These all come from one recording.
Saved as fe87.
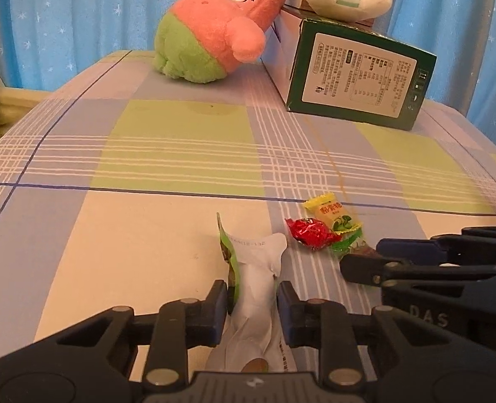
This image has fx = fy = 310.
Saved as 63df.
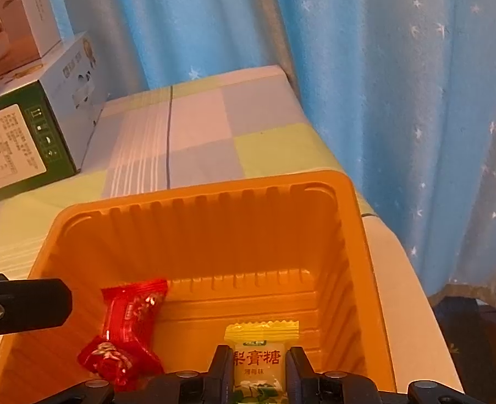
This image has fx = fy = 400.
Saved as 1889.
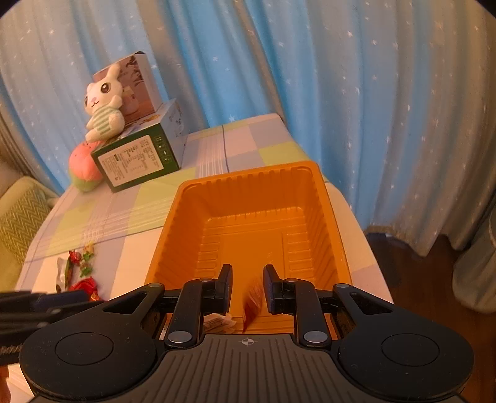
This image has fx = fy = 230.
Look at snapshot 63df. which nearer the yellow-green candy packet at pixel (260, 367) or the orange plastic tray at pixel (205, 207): The yellow-green candy packet.
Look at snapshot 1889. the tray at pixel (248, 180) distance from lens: 34.6 cm.
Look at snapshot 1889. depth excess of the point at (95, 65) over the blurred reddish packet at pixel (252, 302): 37.9 cm.
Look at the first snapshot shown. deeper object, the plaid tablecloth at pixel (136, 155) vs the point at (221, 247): The plaid tablecloth at pixel (136, 155).
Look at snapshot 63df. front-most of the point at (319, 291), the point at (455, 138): The point at (319, 291).
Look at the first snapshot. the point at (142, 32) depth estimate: 71.3 cm.
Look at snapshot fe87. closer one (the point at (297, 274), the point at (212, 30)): The point at (297, 274).
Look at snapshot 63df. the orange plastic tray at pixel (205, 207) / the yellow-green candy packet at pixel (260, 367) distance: 16.4 cm.
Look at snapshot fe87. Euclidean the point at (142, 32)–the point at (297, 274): 77.8 cm.
